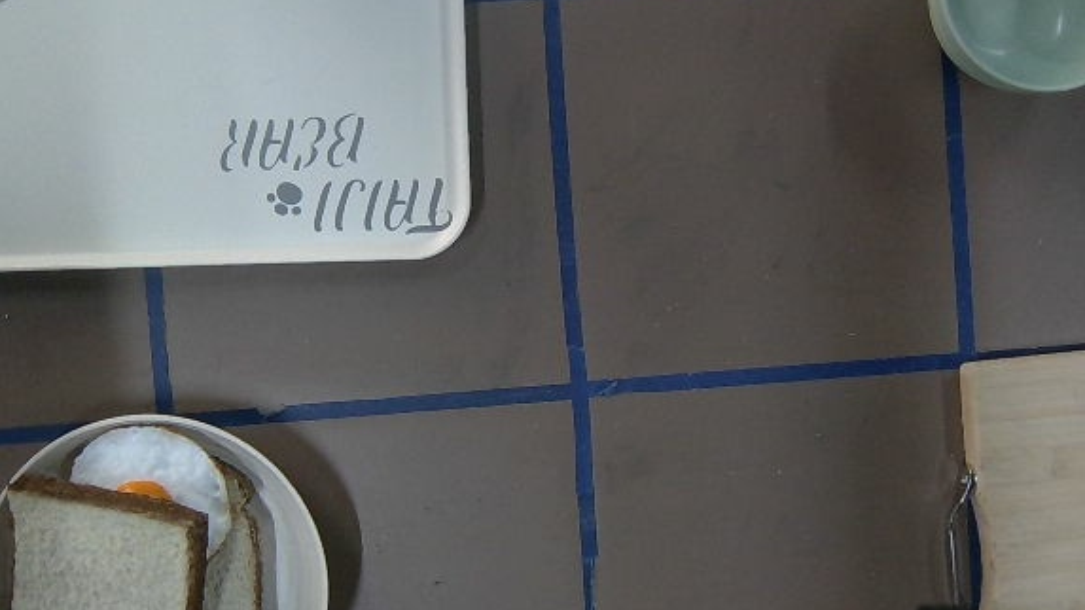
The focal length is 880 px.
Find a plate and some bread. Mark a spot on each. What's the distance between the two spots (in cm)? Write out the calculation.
Plate: pixel (296, 567), depth ≈ 52.2 cm
Bread: pixel (106, 563), depth ≈ 48.4 cm
Offset in the image plane ≈ 9.4 cm
Depth offset = 52.2 − 48.4 = 3.8 cm
Distance = √(offset in the image plane² + depth offset²) = √(9.4² + 3.8²) = 10.1 cm
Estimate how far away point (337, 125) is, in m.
0.52
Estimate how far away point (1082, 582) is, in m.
0.54
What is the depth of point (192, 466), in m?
0.50
